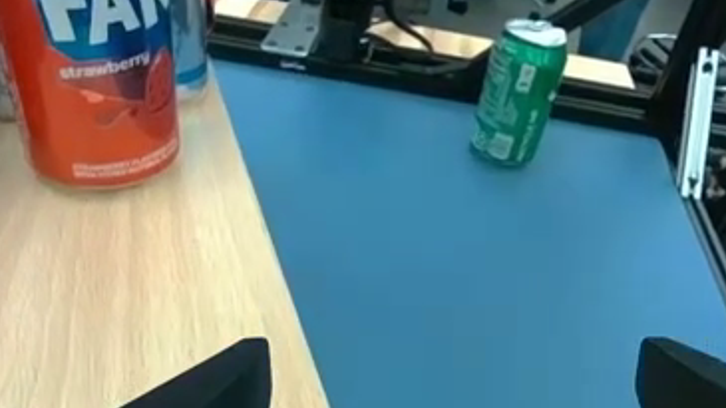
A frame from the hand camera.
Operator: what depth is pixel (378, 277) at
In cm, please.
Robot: ~49.8 centimetres
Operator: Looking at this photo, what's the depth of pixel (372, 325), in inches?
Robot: ~18.3 inches
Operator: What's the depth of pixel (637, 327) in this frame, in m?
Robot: ~0.482 metres
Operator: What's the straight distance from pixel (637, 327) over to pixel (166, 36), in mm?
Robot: ~396 millimetres
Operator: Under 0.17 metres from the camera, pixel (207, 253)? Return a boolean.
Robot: false
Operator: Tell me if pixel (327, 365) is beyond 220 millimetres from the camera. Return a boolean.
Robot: true
